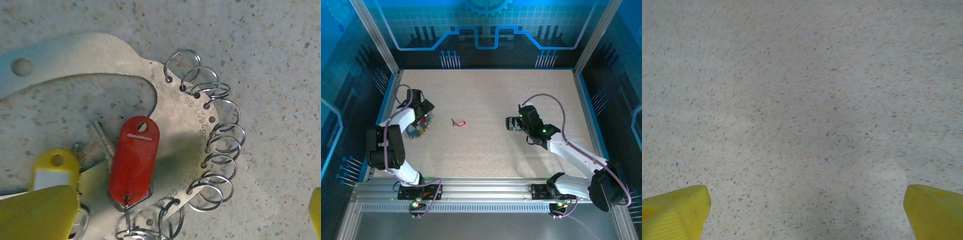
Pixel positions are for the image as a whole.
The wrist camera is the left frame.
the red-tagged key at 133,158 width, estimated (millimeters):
23
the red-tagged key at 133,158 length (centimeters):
5.2
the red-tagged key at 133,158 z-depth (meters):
0.129
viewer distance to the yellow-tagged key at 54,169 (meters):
0.121
